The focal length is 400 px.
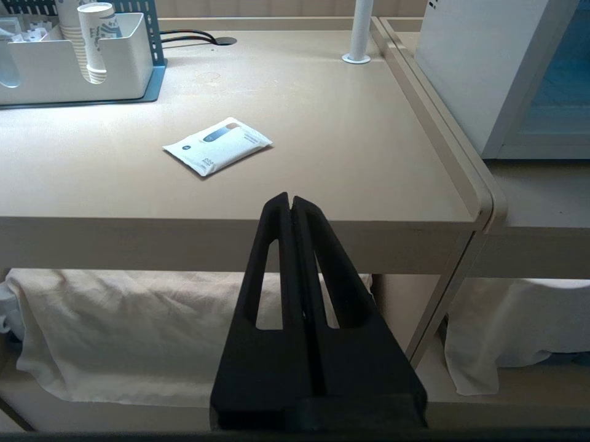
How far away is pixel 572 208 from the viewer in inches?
19.81

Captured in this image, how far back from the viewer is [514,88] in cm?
47.9

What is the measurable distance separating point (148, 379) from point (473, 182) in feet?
2.304

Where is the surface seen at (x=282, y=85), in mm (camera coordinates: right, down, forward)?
(-24, -245, 732)

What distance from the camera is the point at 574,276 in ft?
1.808

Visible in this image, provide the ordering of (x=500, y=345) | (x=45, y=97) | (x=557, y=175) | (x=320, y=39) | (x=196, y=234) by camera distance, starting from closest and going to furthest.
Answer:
(x=196, y=234)
(x=557, y=175)
(x=45, y=97)
(x=500, y=345)
(x=320, y=39)

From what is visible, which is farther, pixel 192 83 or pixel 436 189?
pixel 192 83

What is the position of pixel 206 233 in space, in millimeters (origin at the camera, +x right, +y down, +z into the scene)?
(-104, 15, 465)

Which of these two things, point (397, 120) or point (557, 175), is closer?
point (557, 175)

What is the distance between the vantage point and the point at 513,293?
76.8 cm

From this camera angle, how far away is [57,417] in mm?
858

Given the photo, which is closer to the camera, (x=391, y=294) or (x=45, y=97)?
(x=45, y=97)

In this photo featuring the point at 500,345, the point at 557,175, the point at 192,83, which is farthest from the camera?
the point at 500,345

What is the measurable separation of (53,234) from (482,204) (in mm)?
498

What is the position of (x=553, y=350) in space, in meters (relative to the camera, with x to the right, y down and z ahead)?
(0.513, 0.261, 0.846)

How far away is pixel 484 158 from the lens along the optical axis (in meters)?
0.546

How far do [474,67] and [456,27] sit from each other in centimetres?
9.0

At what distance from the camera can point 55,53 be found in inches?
23.25

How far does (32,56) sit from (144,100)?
0.177m

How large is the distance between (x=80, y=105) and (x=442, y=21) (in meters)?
0.604

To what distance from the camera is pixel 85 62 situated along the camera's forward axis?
62.9 cm

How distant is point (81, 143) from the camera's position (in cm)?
55.8

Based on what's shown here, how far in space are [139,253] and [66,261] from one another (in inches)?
4.12
